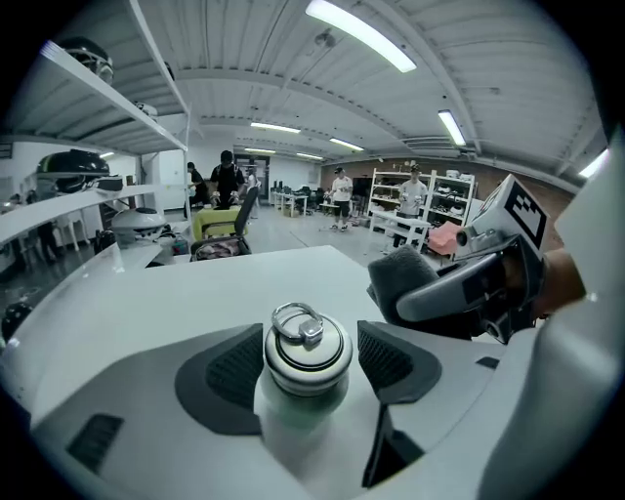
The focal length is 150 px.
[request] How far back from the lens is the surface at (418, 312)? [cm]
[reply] 10
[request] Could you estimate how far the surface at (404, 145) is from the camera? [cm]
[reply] 332
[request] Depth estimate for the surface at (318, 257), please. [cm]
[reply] 50
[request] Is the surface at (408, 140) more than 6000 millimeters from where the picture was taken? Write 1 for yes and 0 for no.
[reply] 0
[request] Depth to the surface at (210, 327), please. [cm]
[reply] 21
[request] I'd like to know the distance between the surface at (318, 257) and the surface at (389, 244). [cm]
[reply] 308
